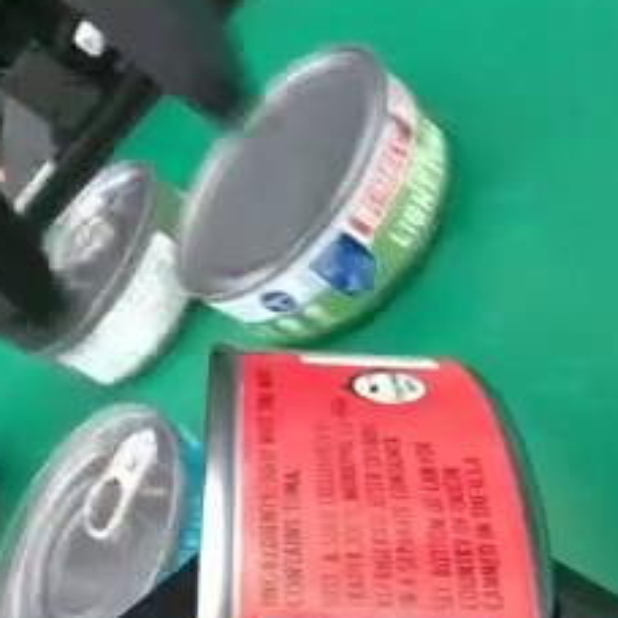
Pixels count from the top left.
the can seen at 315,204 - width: 7.7 centimetres
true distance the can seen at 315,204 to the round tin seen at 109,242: 11.8 centimetres
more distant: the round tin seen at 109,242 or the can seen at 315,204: the round tin
